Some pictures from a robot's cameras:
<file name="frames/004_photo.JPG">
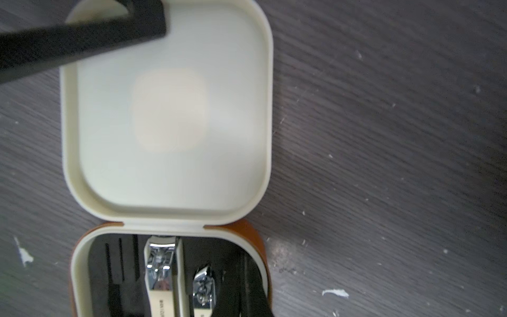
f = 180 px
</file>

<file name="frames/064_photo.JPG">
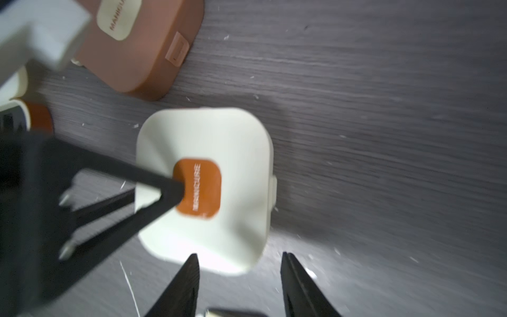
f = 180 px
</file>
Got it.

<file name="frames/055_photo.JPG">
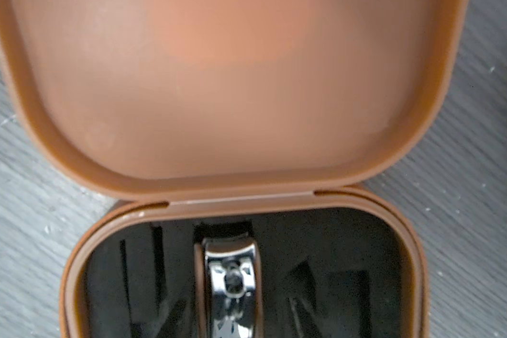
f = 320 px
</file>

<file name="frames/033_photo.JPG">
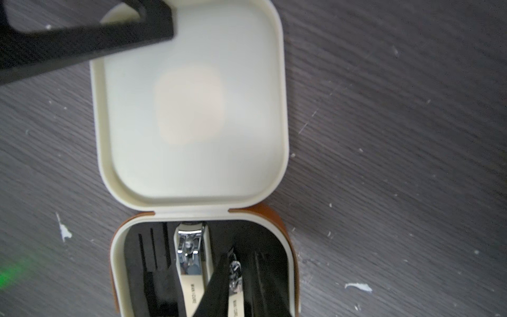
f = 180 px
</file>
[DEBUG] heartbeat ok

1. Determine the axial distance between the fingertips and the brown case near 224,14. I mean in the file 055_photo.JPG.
about 16mm
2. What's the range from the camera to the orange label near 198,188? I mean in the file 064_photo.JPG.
about 121mm
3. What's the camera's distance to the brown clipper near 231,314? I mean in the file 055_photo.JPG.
about 80mm
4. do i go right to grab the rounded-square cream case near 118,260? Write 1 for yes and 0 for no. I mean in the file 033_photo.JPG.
0
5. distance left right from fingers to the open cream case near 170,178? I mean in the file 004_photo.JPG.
left 40mm
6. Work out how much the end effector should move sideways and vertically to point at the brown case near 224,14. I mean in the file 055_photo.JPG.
left 7mm and up 77mm
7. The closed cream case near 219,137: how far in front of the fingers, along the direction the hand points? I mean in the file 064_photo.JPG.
about 48mm
